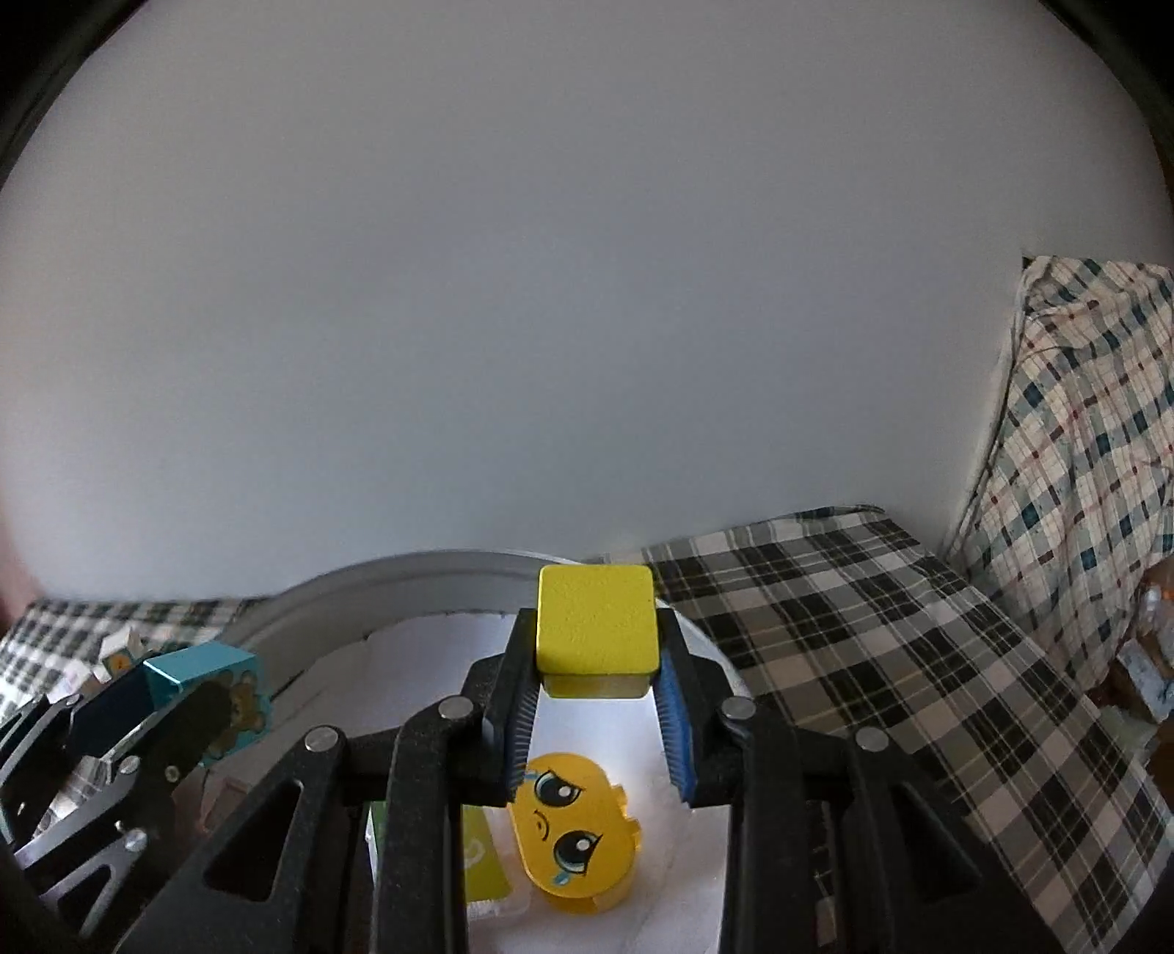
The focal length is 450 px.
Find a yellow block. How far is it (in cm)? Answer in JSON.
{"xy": [596, 614], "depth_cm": 10.4}
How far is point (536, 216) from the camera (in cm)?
23.2
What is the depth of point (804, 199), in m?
0.242
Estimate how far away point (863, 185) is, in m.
0.237
